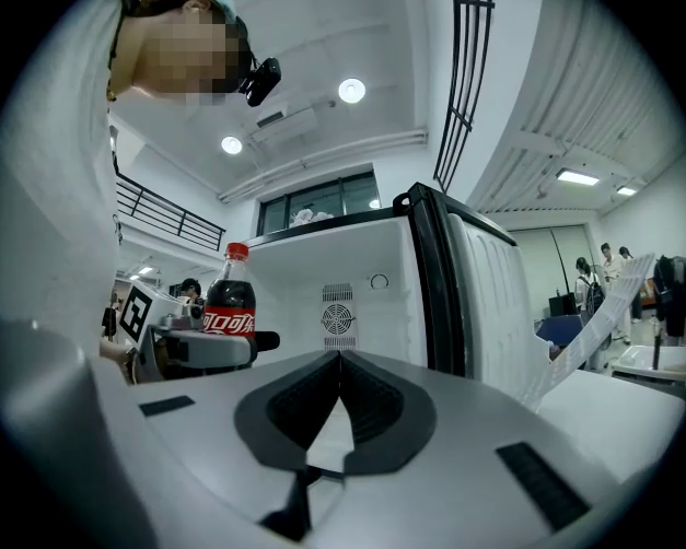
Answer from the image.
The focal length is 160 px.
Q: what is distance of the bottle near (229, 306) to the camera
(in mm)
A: 153 millimetres.
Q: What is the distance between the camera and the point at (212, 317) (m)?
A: 0.144 metres.
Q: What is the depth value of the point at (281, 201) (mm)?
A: 4422 millimetres.
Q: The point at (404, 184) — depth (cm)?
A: 314.3 centimetres.
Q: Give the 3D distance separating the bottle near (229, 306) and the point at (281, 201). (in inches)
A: 199.7 inches.
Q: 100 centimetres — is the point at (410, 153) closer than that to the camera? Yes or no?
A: No.
